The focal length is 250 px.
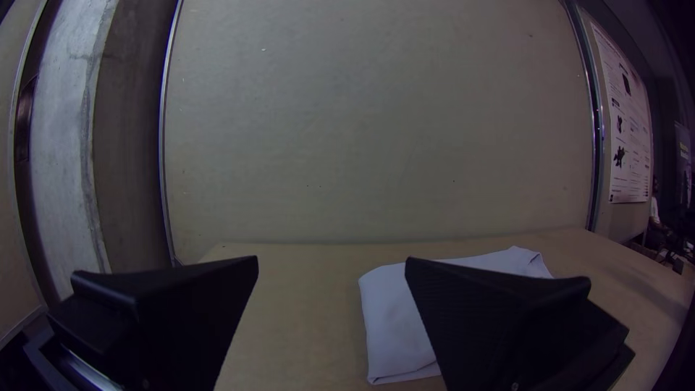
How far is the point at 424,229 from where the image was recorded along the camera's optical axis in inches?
23.36

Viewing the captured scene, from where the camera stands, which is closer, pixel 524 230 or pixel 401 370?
pixel 401 370

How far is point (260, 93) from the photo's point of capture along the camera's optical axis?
1.754 ft

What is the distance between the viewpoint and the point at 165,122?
0.541 m

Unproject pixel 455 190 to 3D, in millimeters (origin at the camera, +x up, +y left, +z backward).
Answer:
(21, -310, -578)

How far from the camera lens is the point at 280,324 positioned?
26.8 centimetres

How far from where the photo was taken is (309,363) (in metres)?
0.211

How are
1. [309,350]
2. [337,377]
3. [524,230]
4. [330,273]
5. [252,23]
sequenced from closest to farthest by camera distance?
[337,377] → [309,350] → [330,273] → [252,23] → [524,230]

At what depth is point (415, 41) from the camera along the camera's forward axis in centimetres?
50.7

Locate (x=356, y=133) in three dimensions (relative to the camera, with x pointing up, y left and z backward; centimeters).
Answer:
(14.7, -5.6, -55.3)

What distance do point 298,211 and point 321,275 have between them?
0.223m

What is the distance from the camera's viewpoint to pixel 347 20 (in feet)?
1.633

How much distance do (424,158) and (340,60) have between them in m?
0.306

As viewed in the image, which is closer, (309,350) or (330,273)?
(309,350)

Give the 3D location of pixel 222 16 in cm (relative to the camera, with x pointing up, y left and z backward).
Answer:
(48.6, 29.1, -48.7)

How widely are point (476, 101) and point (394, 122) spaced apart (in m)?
0.241

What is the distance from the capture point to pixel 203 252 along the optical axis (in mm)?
610

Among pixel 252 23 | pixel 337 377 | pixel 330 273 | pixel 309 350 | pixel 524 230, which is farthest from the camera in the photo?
pixel 524 230

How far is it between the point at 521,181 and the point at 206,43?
3.127 feet

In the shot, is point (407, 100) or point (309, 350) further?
point (407, 100)

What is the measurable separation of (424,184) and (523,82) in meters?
0.469

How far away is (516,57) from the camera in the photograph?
0.505 m

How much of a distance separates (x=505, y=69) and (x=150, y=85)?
3.405 feet
